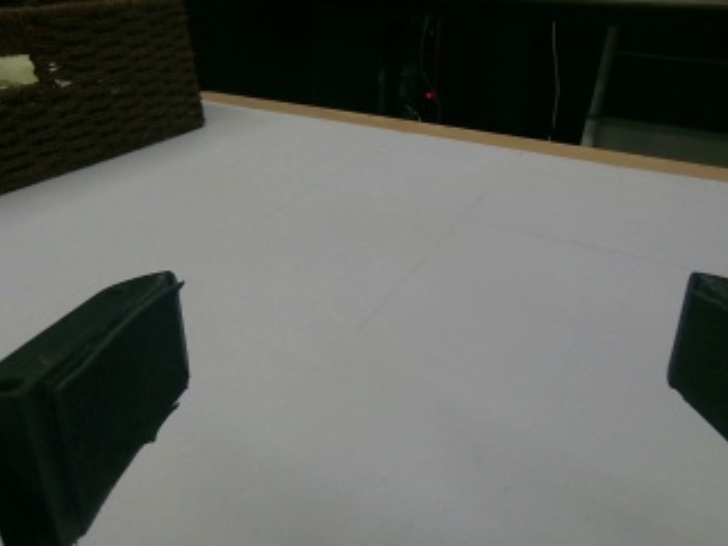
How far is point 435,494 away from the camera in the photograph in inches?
6.21

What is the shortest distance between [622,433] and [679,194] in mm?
248

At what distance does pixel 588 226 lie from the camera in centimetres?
31.3

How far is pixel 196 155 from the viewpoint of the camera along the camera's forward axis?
448 mm

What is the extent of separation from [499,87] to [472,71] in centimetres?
14.4

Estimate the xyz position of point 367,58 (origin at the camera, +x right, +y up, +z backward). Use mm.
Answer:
(13, 696, -1598)

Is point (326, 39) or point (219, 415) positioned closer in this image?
point (219, 415)

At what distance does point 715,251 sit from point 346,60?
145.0 cm

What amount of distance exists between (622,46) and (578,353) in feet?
5.036

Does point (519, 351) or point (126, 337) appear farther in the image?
point (519, 351)

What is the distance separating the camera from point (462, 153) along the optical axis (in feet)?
1.421

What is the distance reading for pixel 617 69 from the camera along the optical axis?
1.440 m

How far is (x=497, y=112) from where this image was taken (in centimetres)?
172.9

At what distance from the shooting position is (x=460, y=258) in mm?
286

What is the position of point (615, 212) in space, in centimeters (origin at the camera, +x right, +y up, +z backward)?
(17.1, 4.1, -32.7)

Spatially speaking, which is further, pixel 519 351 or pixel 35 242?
pixel 35 242

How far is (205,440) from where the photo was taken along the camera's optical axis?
180 millimetres

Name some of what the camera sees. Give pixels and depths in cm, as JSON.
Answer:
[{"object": "basket", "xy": [42, 103], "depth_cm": 39.0}]
